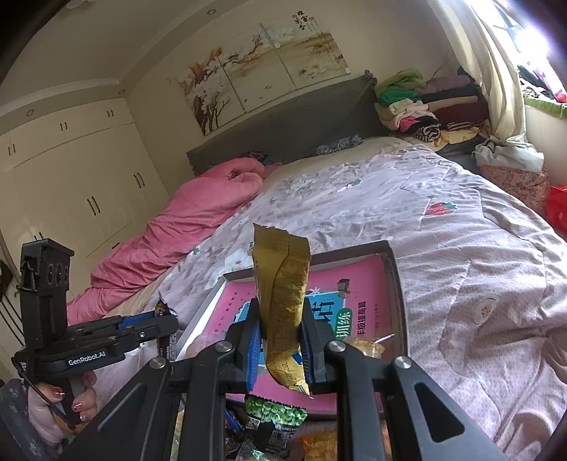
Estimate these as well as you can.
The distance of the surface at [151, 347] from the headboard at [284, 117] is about 211 centimetres.
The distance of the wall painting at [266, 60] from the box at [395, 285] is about 248 centimetres.
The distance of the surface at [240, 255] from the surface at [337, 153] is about 133 centimetres.
